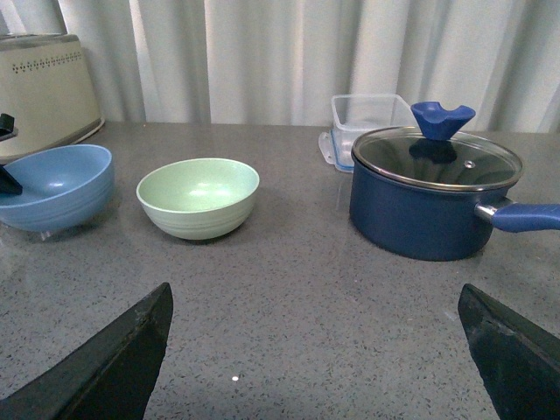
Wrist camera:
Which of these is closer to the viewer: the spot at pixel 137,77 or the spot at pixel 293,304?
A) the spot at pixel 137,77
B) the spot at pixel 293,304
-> B) the spot at pixel 293,304
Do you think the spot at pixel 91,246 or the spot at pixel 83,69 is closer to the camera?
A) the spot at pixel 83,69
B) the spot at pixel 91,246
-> B) the spot at pixel 91,246
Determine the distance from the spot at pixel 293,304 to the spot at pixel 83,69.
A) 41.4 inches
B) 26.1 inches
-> B) 26.1 inches
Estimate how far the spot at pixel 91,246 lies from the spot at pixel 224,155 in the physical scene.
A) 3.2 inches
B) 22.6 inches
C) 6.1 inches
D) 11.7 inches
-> D) 11.7 inches
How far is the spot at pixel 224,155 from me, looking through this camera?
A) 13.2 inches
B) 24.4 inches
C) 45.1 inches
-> B) 24.4 inches
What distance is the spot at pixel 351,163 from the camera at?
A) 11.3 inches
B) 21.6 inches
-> B) 21.6 inches
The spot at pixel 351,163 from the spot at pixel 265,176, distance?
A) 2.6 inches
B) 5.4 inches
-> B) 5.4 inches
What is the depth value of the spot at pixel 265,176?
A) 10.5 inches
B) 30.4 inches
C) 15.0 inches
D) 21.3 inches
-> D) 21.3 inches
